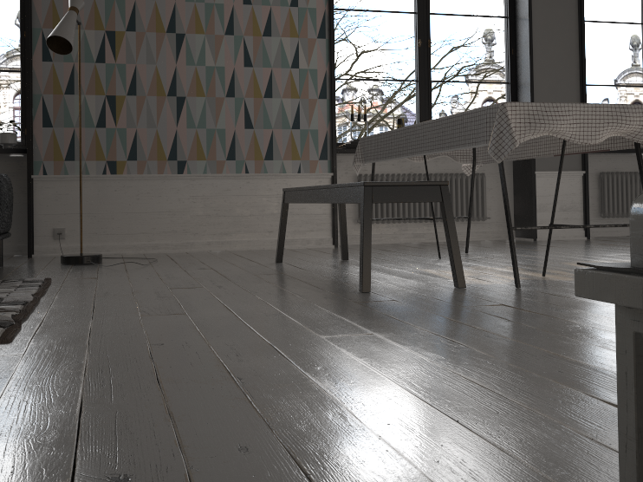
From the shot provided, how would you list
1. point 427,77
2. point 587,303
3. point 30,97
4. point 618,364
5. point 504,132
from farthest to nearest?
point 427,77
point 30,97
point 504,132
point 587,303
point 618,364

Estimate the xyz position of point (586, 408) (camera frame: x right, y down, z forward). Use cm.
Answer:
(48, 30, 142)

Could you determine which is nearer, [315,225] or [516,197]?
[315,225]

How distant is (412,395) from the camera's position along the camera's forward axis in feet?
5.02

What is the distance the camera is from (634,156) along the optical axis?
285 inches

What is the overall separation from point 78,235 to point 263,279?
2.43 meters

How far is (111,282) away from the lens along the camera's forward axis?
148 inches

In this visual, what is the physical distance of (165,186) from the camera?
5.80 m

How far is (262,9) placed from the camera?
5936 mm

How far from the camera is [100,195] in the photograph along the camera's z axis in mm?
5672

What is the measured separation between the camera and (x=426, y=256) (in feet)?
16.7

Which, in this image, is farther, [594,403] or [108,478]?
[594,403]

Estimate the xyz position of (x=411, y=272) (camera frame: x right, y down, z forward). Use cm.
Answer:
(46, 16, 399)

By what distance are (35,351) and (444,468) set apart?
1269 millimetres

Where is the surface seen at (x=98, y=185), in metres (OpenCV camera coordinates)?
(-1.66, -0.41, 5.66)

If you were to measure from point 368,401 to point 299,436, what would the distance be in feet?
0.82

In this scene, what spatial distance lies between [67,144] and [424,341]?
166 inches

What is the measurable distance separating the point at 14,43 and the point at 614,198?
32740 mm

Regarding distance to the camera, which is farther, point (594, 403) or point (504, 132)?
point (504, 132)

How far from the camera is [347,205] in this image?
256 inches

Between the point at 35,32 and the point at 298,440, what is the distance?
507cm

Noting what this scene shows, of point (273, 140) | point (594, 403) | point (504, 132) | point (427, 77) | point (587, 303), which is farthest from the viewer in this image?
point (427, 77)

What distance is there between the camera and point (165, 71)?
5.76 meters
